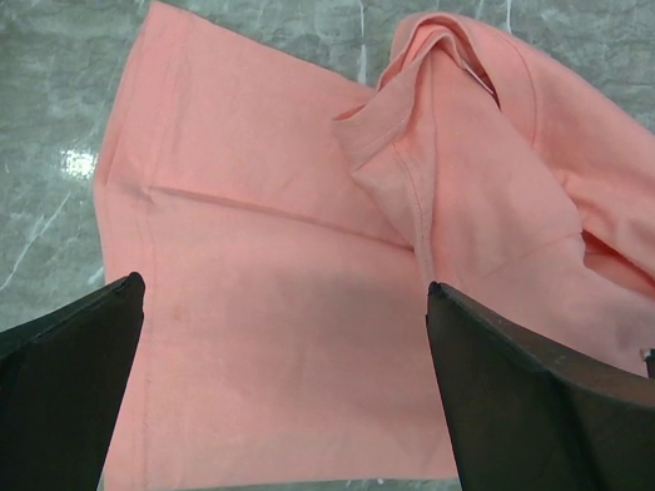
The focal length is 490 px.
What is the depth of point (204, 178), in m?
0.307
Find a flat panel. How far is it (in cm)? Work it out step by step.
Pixel: (282, 330)
Opposite edges: (395, 35), (410, 478)
Span in pixels = sqrt((410 - 395)**2 + (478 - 35)**2) = 443 px
True span ~ 28.9 cm
Distance from the camera = focal length * true span / span in pixels = 490 * 28.9 / 443 = 32.0 cm
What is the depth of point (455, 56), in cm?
28.8
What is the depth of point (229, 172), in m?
0.308
